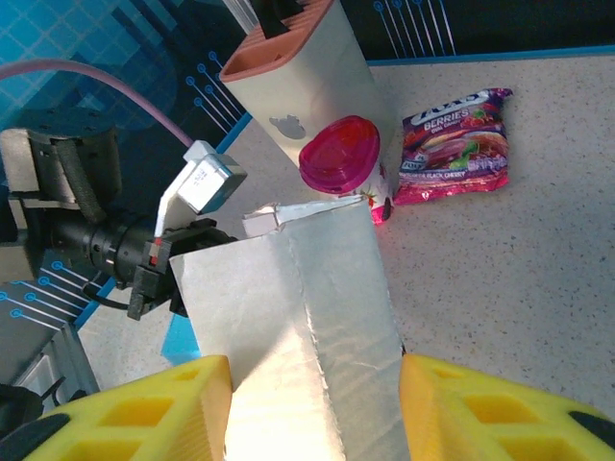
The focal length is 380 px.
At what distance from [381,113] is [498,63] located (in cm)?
17.2

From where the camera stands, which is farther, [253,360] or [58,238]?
[58,238]

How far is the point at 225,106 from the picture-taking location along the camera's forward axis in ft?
2.738

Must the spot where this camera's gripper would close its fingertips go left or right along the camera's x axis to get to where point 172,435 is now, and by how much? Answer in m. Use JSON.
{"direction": "left", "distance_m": 0.023}

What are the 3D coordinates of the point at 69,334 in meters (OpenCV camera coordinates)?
(-0.456, 0.191, 0.710)

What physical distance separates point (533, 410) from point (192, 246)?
0.252 meters

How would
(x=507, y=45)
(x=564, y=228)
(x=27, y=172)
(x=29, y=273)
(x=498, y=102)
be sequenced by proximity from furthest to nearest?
1. (x=507, y=45)
2. (x=498, y=102)
3. (x=564, y=228)
4. (x=29, y=273)
5. (x=27, y=172)

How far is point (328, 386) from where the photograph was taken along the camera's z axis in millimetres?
94

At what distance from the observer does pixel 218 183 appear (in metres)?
0.266

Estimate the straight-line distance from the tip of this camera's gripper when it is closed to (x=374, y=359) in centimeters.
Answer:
1.8

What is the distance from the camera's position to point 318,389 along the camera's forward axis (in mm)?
94

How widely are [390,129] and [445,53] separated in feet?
0.596

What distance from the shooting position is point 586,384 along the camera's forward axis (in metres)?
0.272

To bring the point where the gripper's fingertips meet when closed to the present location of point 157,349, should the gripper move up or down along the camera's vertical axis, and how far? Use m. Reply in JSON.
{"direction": "down", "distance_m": 0.135}

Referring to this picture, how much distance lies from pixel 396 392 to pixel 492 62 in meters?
0.546

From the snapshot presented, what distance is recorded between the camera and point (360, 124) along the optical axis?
400 millimetres

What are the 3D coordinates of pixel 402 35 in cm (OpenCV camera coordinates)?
(15.3, -32.7, 61.3)

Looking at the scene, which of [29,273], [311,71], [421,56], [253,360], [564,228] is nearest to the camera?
[253,360]

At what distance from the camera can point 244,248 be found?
0.296 feet

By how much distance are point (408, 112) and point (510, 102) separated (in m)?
0.137

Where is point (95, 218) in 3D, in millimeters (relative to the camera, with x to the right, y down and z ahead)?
(-162, -12, 284)

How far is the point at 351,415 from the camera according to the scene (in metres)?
0.097

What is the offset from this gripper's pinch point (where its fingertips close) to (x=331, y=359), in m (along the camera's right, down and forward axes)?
(0.004, -0.003, 0.001)

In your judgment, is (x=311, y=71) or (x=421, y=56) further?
(x=421, y=56)

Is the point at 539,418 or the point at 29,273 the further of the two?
the point at 29,273

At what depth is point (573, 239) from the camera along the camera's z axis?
332 mm
